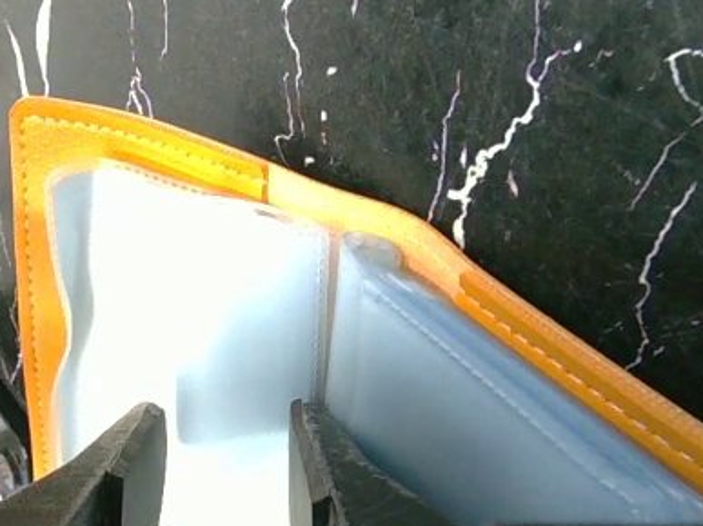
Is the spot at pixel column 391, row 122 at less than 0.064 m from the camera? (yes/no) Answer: no
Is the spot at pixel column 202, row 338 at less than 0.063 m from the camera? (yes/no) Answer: no
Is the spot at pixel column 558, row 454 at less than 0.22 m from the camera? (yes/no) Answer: yes
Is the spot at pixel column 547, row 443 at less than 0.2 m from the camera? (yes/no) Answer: yes
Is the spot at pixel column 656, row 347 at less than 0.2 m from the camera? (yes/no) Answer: yes
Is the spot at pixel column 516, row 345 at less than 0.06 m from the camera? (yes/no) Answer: no
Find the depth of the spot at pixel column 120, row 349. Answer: 0.163 m
